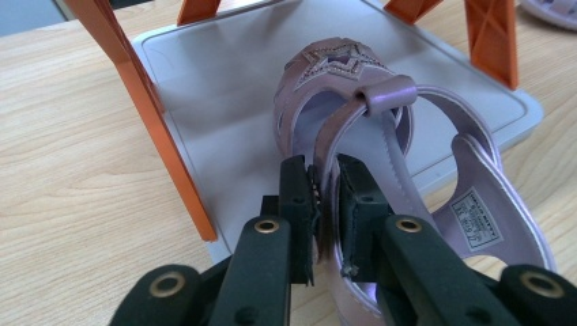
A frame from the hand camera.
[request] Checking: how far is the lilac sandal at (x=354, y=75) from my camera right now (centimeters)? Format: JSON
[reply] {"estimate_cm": 12}
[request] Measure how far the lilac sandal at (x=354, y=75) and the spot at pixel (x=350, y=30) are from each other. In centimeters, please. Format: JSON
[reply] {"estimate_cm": 18}
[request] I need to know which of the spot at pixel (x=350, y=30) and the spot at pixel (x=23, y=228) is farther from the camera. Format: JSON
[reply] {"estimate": "spot at pixel (x=350, y=30)"}
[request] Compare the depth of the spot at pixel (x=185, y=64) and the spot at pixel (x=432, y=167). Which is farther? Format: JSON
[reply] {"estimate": "spot at pixel (x=185, y=64)"}
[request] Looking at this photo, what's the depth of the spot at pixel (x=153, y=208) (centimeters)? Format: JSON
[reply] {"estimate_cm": 18}
